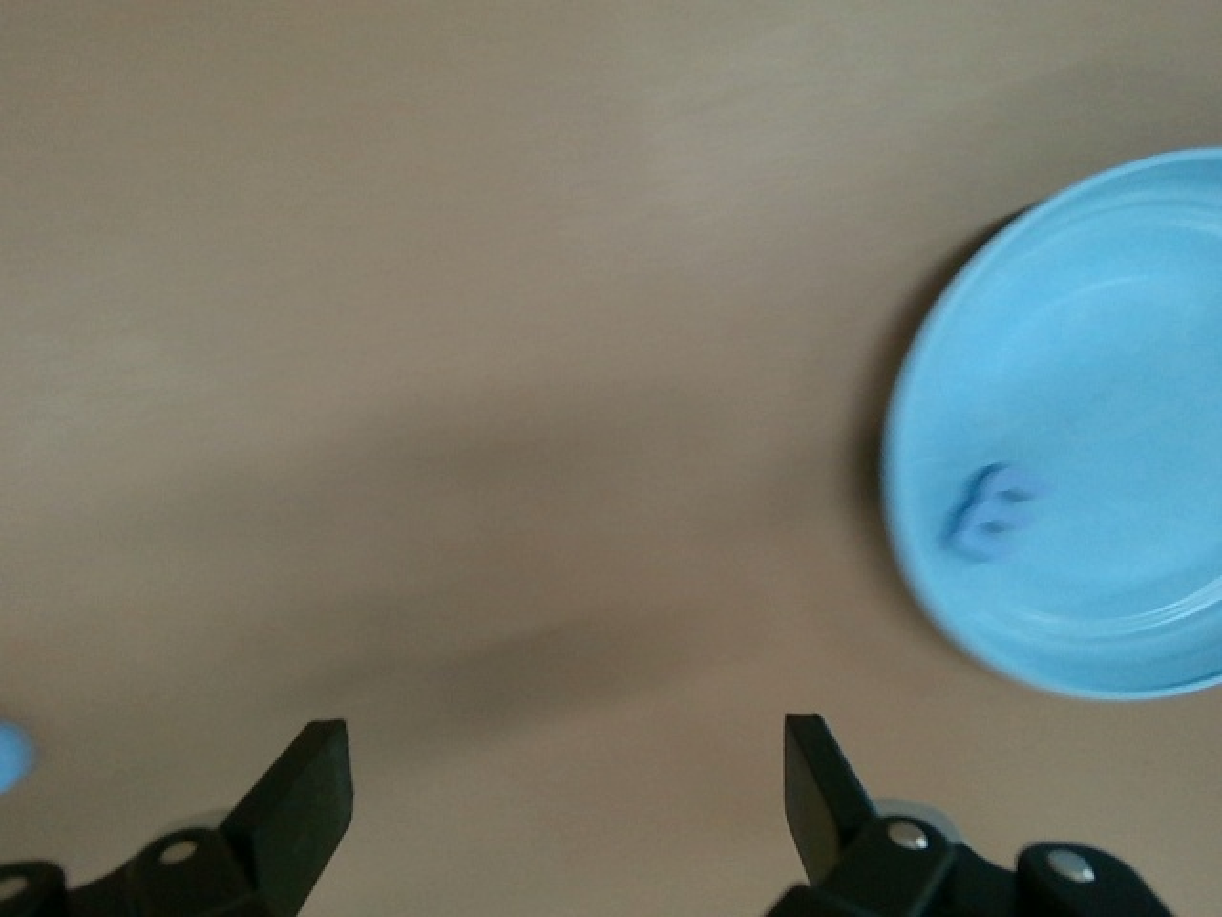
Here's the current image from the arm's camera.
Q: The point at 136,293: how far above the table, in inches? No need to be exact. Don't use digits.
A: Zero inches
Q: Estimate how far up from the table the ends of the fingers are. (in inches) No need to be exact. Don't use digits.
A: Five inches
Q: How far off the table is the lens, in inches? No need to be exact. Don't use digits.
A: Eleven inches
